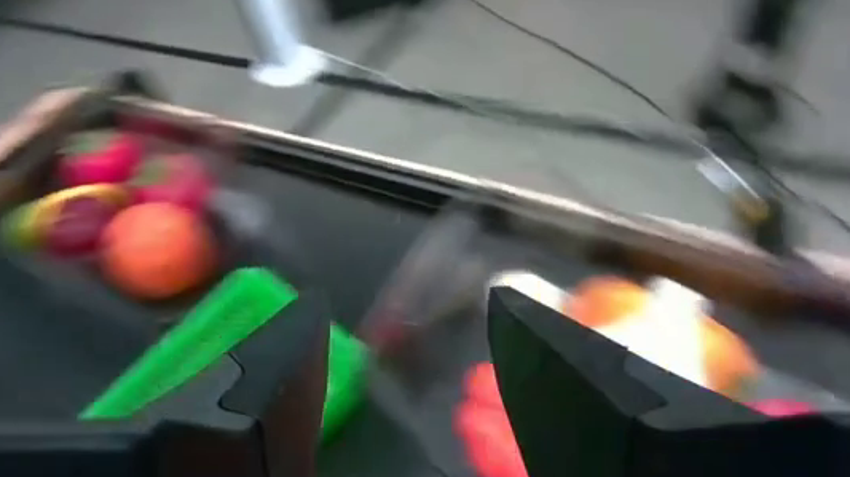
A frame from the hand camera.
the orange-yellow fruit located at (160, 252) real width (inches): 3.5
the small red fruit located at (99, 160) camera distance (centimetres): 48.2
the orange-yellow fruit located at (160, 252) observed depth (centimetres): 39.4
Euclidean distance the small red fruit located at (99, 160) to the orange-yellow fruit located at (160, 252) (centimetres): 15.2
